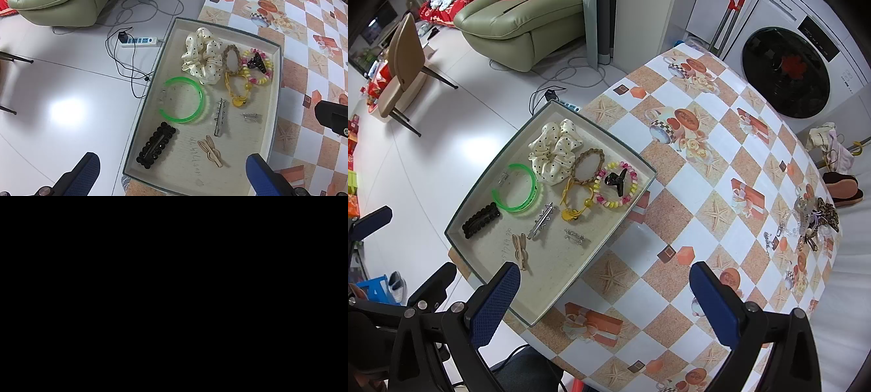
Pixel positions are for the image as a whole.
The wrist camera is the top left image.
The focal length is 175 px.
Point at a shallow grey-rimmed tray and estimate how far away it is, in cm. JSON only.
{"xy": [275, 108], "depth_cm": 25.5}
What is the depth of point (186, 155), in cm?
27.2
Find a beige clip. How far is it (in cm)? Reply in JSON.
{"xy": [210, 151], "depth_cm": 26.8}
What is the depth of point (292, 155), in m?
0.256
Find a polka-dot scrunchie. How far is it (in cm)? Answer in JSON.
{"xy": [203, 57], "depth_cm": 28.2}
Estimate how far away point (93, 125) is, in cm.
90.5
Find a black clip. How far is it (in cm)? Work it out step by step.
Location: (156, 147)
Endpoints: (141, 165), (169, 125)
Size in pixels = √((169 - 141)² + (165 - 125)²) = 49 px
Real size ≈ 8.1 cm
Distance from the camera = focal length · real size / size in pixels = 175 · 8.1 / 49 = 28.9 cm
